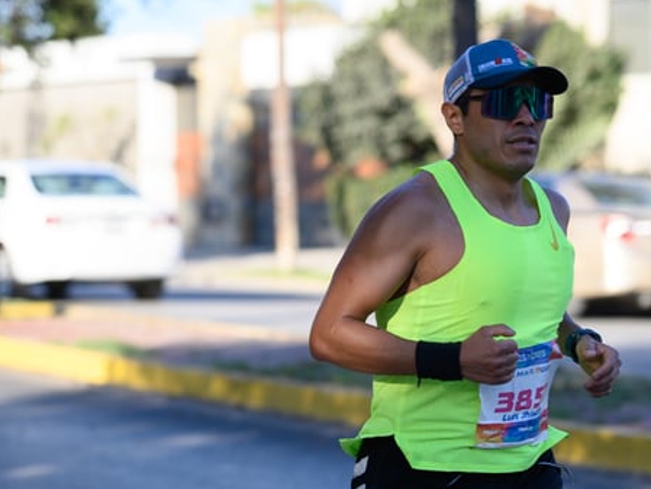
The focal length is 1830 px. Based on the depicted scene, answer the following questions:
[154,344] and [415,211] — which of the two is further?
[154,344]

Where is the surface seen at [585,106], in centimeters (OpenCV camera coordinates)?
(428, -227, 3012)

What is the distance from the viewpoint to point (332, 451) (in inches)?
415

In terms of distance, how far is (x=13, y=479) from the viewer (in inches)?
378

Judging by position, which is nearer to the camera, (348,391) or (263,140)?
(348,391)

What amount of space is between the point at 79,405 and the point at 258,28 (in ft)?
88.5

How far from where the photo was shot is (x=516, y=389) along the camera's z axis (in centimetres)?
419

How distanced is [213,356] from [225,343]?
1.05 meters

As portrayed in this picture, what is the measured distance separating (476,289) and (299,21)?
156ft

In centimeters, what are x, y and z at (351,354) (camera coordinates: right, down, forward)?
(6, 25, 418)

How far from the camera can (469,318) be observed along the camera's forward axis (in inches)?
165

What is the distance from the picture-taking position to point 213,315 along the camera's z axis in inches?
789

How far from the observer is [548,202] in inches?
179

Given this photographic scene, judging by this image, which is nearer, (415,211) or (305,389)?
(415,211)

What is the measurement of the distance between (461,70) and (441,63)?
29.3 metres

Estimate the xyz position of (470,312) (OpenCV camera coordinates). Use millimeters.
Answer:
(333, 156, 4185)

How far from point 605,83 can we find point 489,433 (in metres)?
26.2

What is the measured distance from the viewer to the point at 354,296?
13.9 ft

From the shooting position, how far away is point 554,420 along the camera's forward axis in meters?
10.5

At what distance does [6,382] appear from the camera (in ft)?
46.3

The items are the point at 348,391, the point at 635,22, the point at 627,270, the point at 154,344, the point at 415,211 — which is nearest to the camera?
the point at 415,211

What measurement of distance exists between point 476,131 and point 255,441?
692cm

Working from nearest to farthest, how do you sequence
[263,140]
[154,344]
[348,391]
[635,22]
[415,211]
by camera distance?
[415,211] < [348,391] < [154,344] < [635,22] < [263,140]
